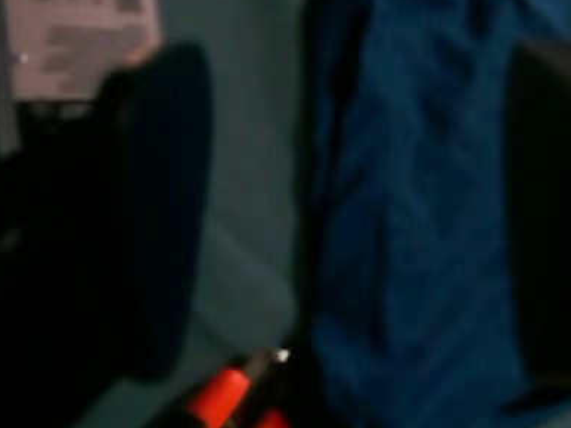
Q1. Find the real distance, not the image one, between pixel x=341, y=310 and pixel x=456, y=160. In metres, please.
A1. 0.084 m

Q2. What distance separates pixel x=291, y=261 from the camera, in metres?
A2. 0.280 m

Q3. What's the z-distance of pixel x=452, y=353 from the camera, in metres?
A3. 0.308 m

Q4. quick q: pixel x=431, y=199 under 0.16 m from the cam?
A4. no

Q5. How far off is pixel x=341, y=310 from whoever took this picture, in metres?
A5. 0.285 m

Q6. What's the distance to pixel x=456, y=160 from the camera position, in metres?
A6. 0.323 m

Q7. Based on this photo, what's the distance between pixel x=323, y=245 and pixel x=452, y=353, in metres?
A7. 0.069 m

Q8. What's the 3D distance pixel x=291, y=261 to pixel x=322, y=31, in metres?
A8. 0.088 m

